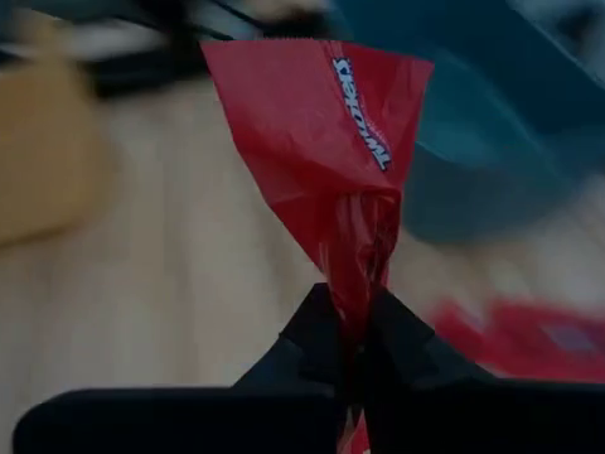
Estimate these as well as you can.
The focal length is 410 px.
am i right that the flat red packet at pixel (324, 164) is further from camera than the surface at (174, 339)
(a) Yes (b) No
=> (b)
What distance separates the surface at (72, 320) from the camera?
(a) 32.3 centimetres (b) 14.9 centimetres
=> (a)
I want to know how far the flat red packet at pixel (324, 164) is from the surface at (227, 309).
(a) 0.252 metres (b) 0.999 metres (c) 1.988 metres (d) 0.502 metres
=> (a)
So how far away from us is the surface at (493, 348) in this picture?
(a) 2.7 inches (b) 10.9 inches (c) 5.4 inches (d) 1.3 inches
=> (b)
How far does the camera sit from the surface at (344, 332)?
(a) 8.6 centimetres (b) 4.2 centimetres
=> (a)
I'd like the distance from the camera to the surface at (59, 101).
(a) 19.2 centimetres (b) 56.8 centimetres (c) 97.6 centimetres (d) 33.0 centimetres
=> (d)
